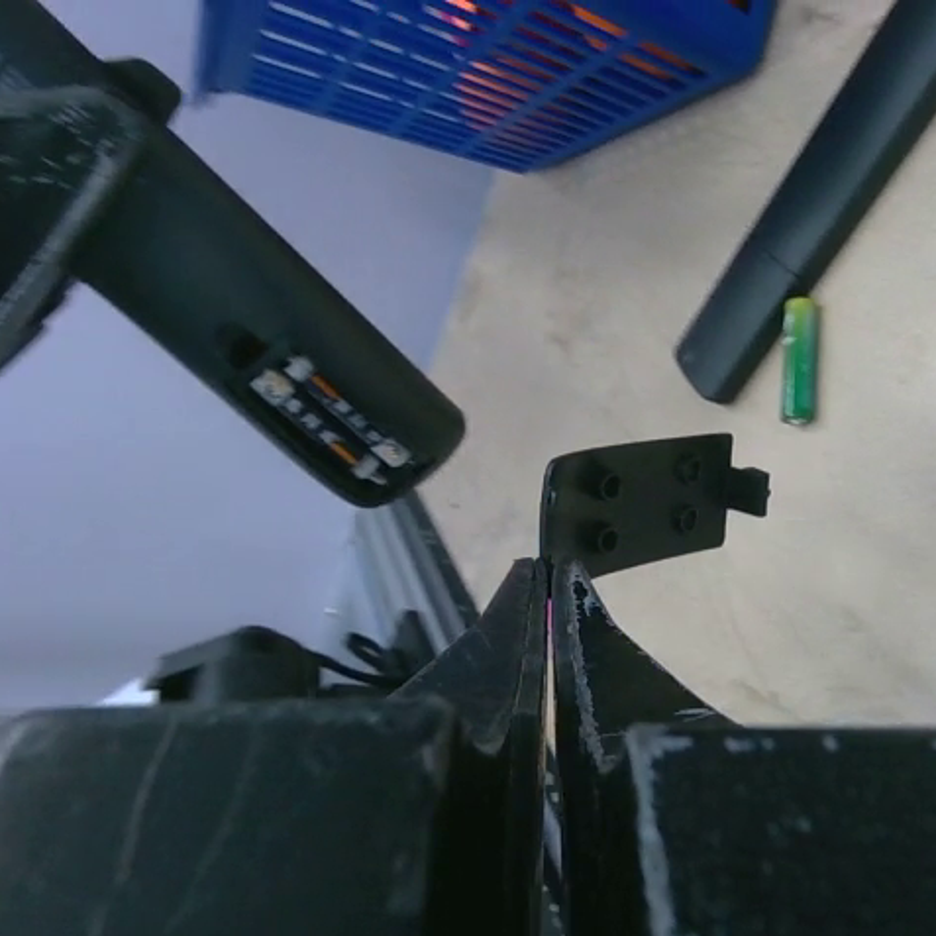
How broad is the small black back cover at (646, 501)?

Approximately 0.025 meters.

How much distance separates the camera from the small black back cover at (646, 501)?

Approximately 0.158 meters.

